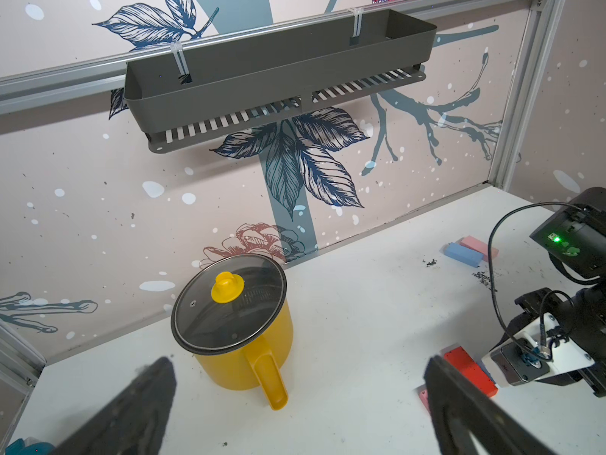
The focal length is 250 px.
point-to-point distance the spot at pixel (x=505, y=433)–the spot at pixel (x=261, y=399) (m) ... 0.388
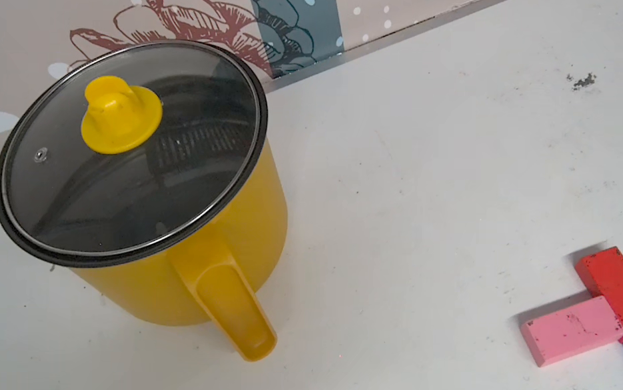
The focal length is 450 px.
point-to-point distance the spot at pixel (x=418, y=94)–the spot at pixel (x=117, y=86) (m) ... 0.285
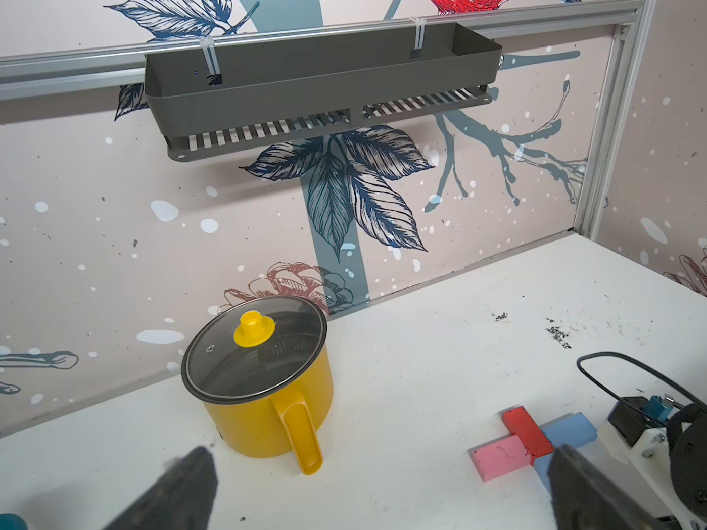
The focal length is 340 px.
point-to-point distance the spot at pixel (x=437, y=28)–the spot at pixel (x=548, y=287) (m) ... 0.458
